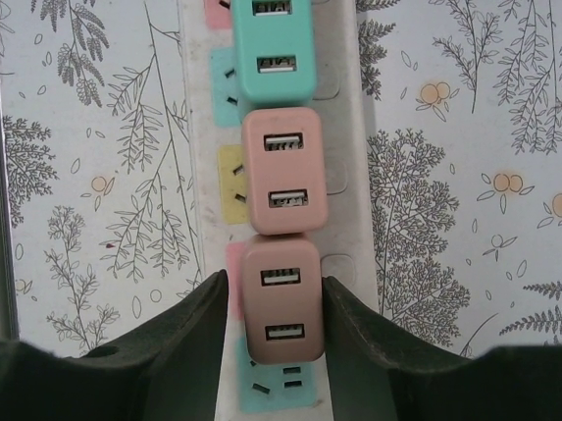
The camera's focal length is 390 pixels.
In top-left-origin pixel coordinates, would checking whether the y of the teal plug exceeds the y of the empty teal-marked socket return true?
No.
If the robot must leave behind whichever item appears nearer the bottom of the photo, which of the empty teal-marked socket or the teal plug does it take?
The teal plug.
